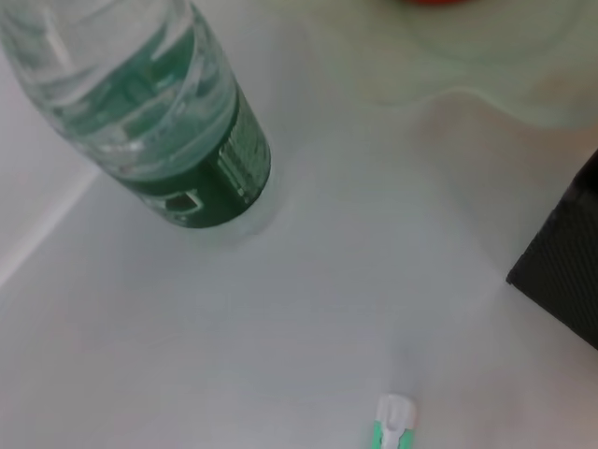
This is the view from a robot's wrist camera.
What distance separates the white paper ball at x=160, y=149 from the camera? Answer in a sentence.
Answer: I can't find the white paper ball in this picture.
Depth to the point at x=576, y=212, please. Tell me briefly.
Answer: About 152 millimetres from the camera.
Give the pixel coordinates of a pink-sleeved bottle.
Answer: No pink-sleeved bottle in view, so I can't say.
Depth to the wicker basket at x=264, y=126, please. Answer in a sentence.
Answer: This photo doesn't show any wicker basket.
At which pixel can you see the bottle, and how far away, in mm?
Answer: x=160, y=123, 170 millimetres
